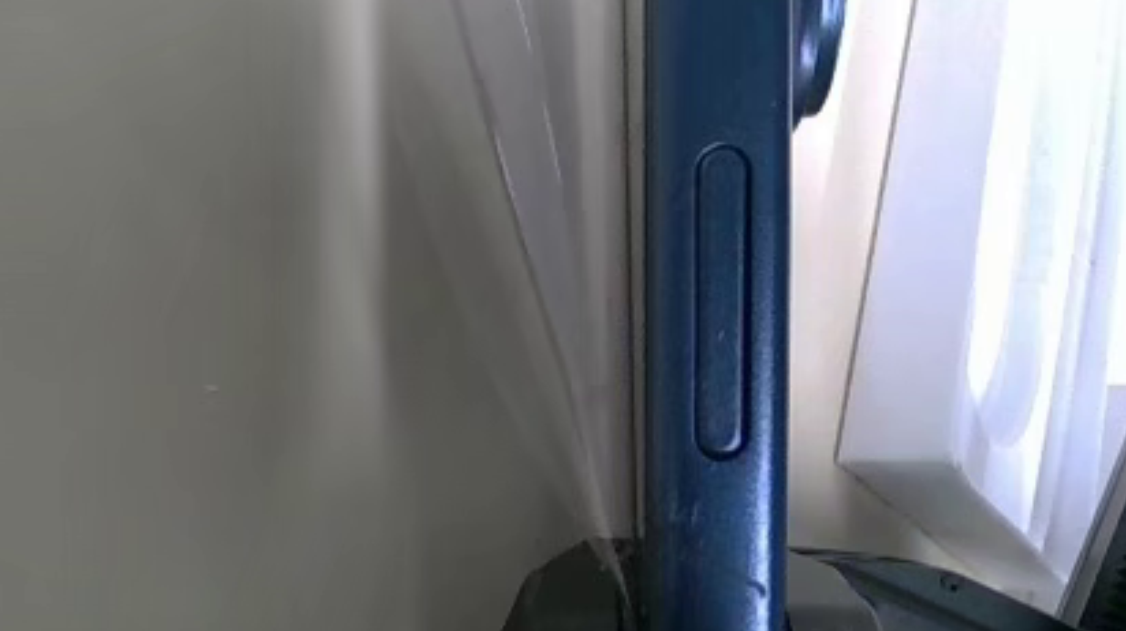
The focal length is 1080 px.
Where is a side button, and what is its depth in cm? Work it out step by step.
Pixel: (720, 301)
Endpoints: (722, 146), (722, 457)
Apparent span = 457 − 146 = 311 px
Actual span ≈ 2.0 cm
Distance from the camera = focal length × actual span / apparent span = 1080 × 2.0 / 311 = 6.9 cm
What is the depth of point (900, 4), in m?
0.201
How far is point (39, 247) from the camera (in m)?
0.083
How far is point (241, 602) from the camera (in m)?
0.096
